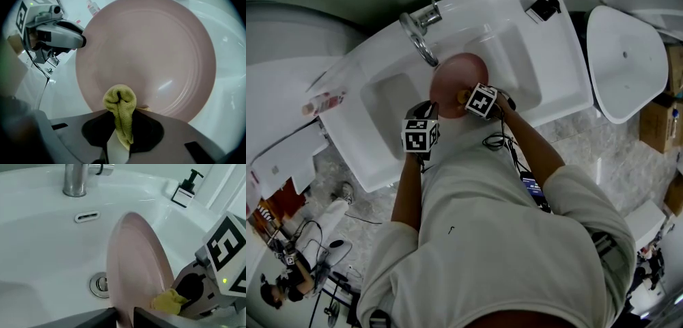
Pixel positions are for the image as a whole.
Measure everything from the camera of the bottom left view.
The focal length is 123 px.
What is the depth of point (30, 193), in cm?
19.1
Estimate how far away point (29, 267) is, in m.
0.20
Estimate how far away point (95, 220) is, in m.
0.25
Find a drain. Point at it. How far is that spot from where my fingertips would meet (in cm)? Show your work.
Where the fingertips would meet: at (131, 303), depth ≈ 11.0 cm
Drain: at (98, 285), depth ≈ 26.6 cm
Ahead = object depth − fingertip depth = 26.6 − 11.0 = 15.6 cm
Right of the fingertips ≈ -6.4 cm
Down from the fingertips ≈ 3.3 cm
Straight-line distance = √(ahead² + right² + down²) = √(15.6² + (-6.4)² + 3.3²) = 17.2 cm
